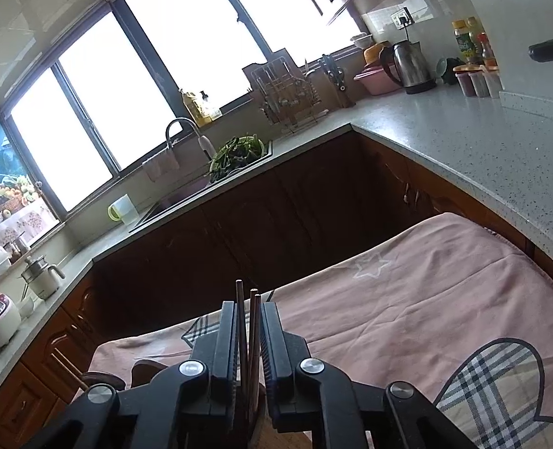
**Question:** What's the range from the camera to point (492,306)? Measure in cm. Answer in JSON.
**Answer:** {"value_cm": 25.5}

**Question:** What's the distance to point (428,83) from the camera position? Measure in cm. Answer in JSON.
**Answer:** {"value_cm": 100.3}

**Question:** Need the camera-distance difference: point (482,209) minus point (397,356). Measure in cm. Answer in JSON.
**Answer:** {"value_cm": 10.9}

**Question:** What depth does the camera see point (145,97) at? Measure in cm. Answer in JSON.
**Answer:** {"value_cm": 171.6}

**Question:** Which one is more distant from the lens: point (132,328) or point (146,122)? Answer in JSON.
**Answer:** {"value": "point (146,122)"}

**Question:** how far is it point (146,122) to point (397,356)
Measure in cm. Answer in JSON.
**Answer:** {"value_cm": 198.8}

